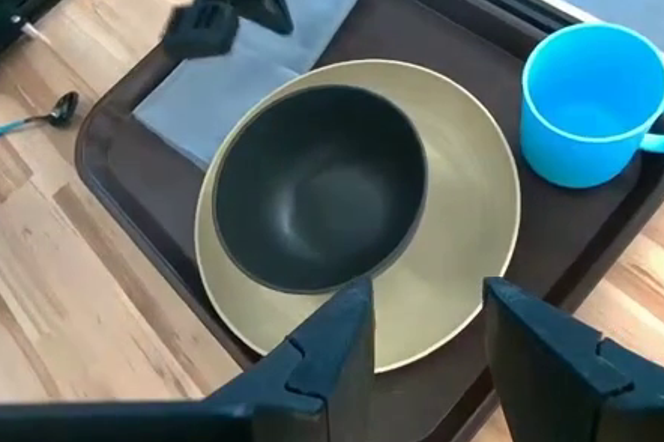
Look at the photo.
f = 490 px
Check whether the tray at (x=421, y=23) sits less than 300 millimetres away from the jaw tips. No.
Would you say the dark bowl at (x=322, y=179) is less than 200 millimetres from the gripper's fingertips? No.
how much to nudge the hand left or right for the beige plate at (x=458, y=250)
Measure in millimeters. No need to be exact. Spell it out. Forty millimetres to the right.
How far past the fingertips, in the pointing direction, is the grey napkin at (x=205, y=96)? Measure in millimeters. No need to be exact. Spell it out. Three hundred seventy-five millimetres.
Is it a move to the right to line the TCP up with the grey napkin? No.
The blue cup: how far above or below the gripper axis, as the wrist camera sees it? Measure in millimeters. No need to be exact. Spell it out. Ten millimetres up.
Does the blue cup lie on the left-hand or right-hand side of the gripper? Right.
remaining end effector advance to the beige plate? Measure in millimeters. No need to be exact. Spell it out. Two hundred thirty-seven millimetres.
